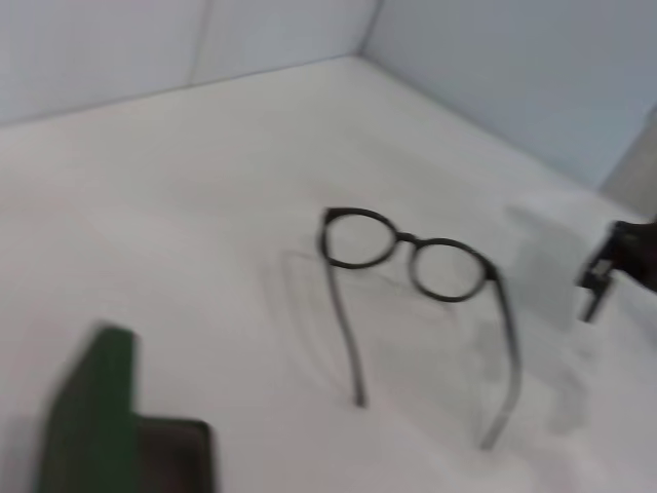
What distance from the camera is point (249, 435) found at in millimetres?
340

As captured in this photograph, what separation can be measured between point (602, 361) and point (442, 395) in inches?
7.17

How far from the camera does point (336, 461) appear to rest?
0.348 m

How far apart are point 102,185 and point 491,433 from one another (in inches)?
12.62

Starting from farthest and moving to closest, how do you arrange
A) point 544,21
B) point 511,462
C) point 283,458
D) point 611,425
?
point 544,21 → point 611,425 → point 511,462 → point 283,458

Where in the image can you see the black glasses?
(411, 262)

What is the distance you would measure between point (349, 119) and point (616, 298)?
0.341 meters

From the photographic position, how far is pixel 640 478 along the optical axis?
42.5 cm

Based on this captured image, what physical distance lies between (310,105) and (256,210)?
0.247 m

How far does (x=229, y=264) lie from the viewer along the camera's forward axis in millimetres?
444

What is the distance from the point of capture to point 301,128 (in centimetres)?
65.6

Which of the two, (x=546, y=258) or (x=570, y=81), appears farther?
(x=570, y=81)

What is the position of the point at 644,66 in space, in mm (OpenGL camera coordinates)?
(387, 220, -758)

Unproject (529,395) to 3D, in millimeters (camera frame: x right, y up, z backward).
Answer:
(149, -105, -452)

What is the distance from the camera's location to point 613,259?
432mm

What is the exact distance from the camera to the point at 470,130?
33.37 inches

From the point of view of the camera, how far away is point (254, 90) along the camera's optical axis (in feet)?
2.242

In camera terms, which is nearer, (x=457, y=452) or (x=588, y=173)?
(x=457, y=452)
